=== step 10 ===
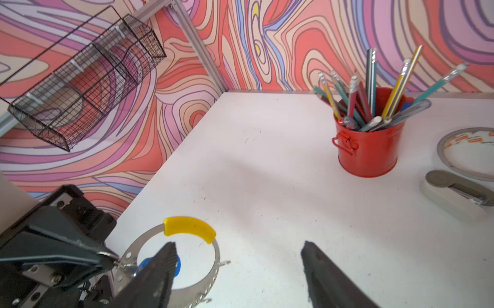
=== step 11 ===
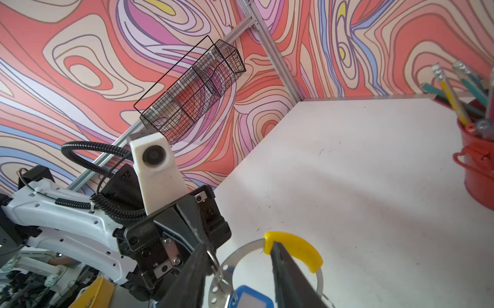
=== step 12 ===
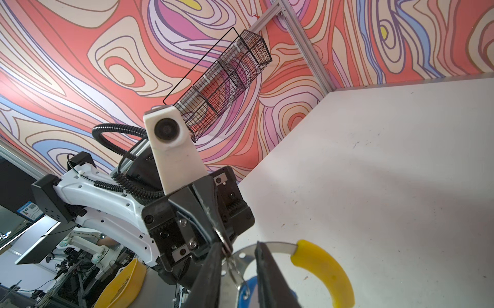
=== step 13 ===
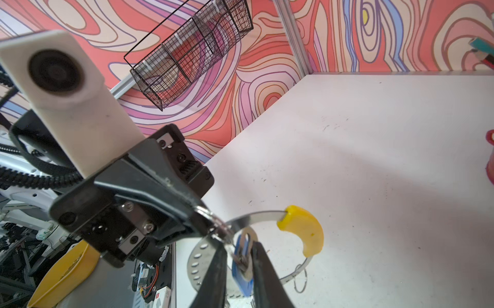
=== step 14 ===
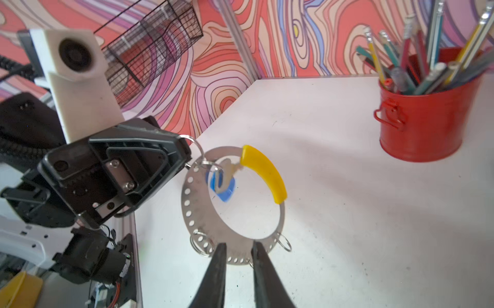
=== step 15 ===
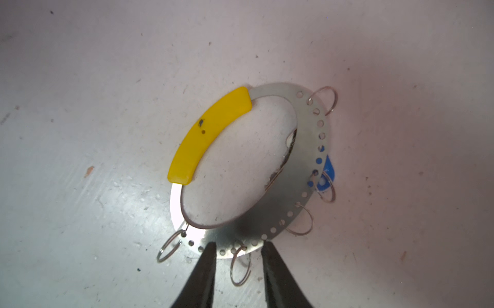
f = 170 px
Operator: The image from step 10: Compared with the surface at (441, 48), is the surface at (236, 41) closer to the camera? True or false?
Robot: False.
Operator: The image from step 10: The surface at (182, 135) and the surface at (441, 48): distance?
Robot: 77.5 cm.
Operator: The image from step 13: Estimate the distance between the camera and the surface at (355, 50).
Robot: 52.2 cm.
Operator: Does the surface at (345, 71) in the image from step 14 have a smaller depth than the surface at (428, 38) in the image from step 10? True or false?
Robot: False.
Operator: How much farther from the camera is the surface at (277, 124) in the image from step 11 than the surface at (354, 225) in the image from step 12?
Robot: 45.2 cm.
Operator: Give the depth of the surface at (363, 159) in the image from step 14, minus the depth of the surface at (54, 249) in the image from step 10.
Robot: 17.1 cm.
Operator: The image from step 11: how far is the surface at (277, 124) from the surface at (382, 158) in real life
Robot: 44.2 cm.
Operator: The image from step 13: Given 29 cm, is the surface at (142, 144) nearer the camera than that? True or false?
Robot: True.
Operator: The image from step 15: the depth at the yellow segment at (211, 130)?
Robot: 12.6 cm.
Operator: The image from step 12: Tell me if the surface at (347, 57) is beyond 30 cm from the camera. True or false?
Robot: True.
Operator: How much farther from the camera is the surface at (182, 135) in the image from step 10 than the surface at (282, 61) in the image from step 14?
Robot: 10.5 cm.
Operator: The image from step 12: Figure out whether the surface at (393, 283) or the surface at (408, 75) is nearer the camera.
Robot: The surface at (393, 283).
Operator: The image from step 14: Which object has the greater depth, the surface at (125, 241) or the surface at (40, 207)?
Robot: The surface at (125, 241).
